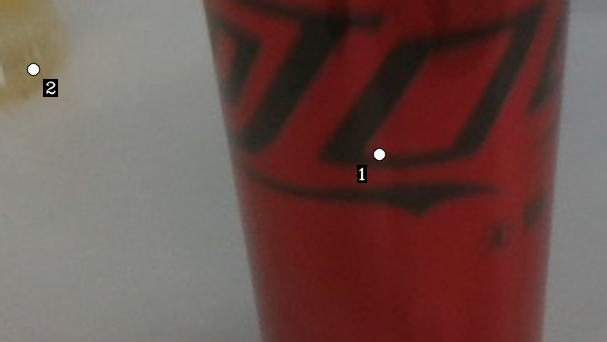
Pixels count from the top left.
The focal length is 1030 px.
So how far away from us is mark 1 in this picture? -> 14.6 cm
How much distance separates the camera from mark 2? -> 35.5 cm
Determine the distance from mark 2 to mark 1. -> 23.4 cm
